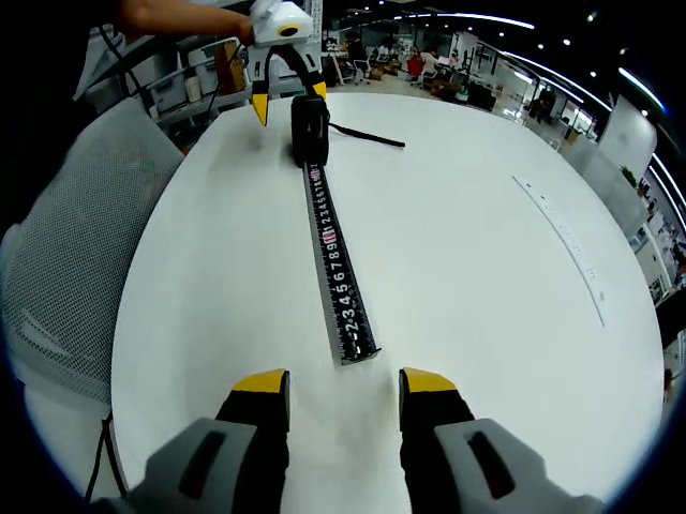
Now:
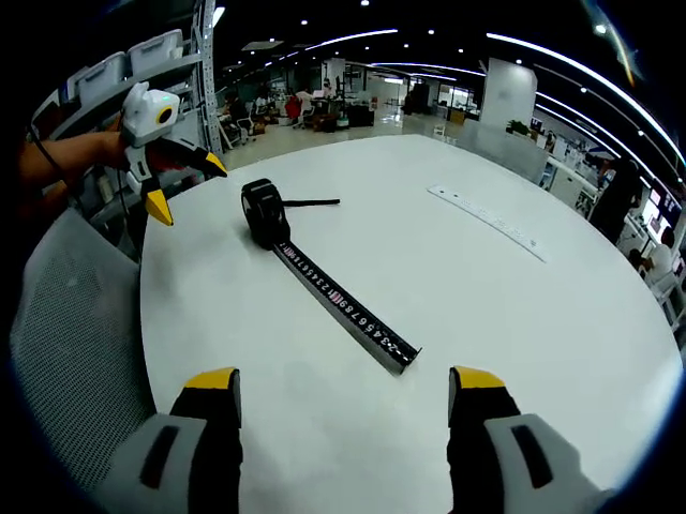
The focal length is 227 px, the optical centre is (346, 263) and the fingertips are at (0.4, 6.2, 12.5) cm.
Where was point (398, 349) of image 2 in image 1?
[356, 333]
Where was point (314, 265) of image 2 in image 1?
[329, 194]
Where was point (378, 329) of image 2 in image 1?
[350, 295]
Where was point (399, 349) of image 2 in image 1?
[357, 333]
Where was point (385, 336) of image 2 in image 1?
[351, 308]
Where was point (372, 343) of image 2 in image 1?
[331, 309]
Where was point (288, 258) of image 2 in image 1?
[310, 180]
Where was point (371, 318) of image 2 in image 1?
[350, 278]
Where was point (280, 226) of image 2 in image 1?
[318, 144]
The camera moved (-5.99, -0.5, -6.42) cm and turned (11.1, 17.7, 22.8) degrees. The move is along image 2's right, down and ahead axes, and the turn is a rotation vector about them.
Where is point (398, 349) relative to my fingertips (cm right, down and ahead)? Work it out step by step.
In image 1: (356, 333)
Lens distortion: small
Without the rotation = (356, 333) rotated by (-11.1, -17.7, -22.8) degrees = (323, 390)
Disparity in x = 323 - 398 = -75 px
Pixels from centre = 323 - 346 = -23 px
Depth = (focal length × move right - pixels from centre × move ahead) / disparity = (227 × (-5.99) - (-23) × (-6.42)) / (-75) = (-1359.73 - 147.66) / (-75) = -1507.39 / (-75) = 20.1 cm
Right of the camera ≈ 4.9 cm
Down from the camera ≈ 8.2 cm
From the fingertips = (right, down, depth) - fingertips = (4.9, 8.2, 20.1) - (0.4, 6.2, 12.5) = (4.5, 2.0, 7.6) cm
Between the fingers? no
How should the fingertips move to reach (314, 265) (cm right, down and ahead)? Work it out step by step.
In image 1: (329, 194)
Lens distortion: small
Without the rotation = (329, 194) rotated by (-11.1, -17.7, -22.8) degrees = (239, 262)
Disparity in x = 239 - 314 = -75 px
Pixels from centre = 239 - 346 = -107 px
Depth = (focal length × move right - pixels from centre × move ahead) / disparity = (227 × (-5.99) - (-107) × (-6.42)) / (-75) = (-1359.73 - 686.94) / (-75) = -2046.67 / (-75) = 27.3 cm
Right of the camera = (x - centre x) × depth / focal length = (314 - 346) × 27.3 / 227 = -3.8 cm
Down from the camera = (y - centre y) × depth / focal length = (265 - 263) × 27.3 / 227 = 0.2 cm
From the fingertips = (right, down, depth) - fingertips = (-3.8, 0.2, 27.3) - (0.4, 6.2, 12.5) = (-4.2, -6.0, 14.8) cm
Between the fingers? no
